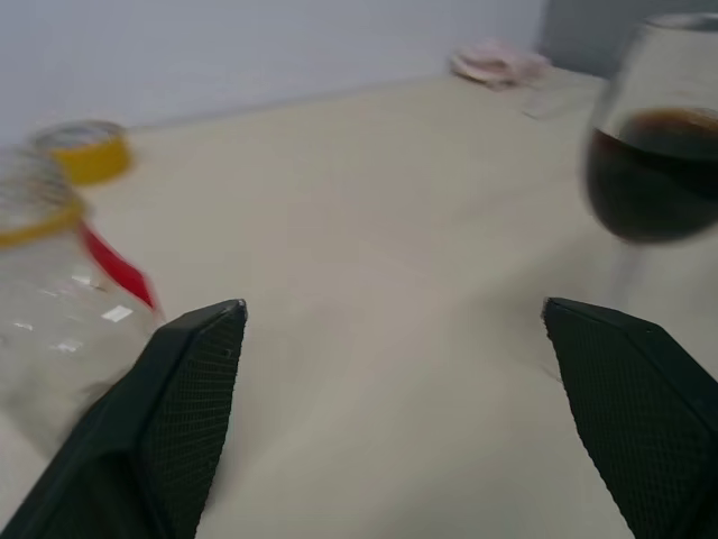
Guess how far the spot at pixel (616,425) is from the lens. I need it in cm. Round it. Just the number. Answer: 8
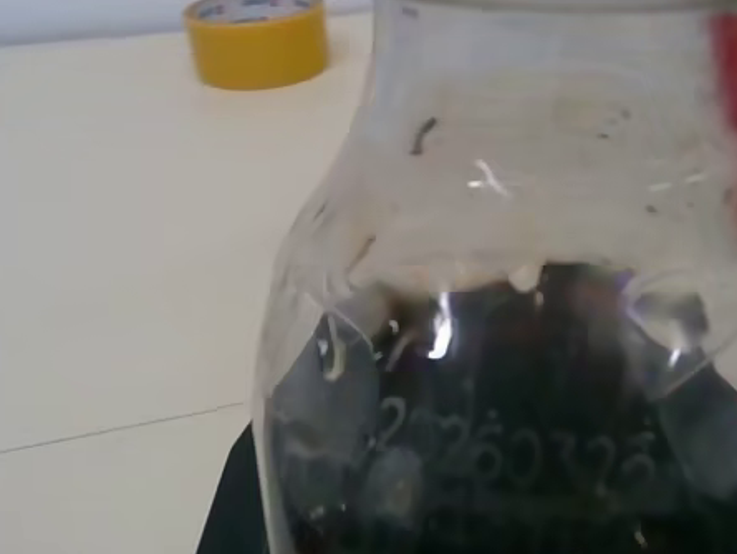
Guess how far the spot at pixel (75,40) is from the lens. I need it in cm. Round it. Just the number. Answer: 48
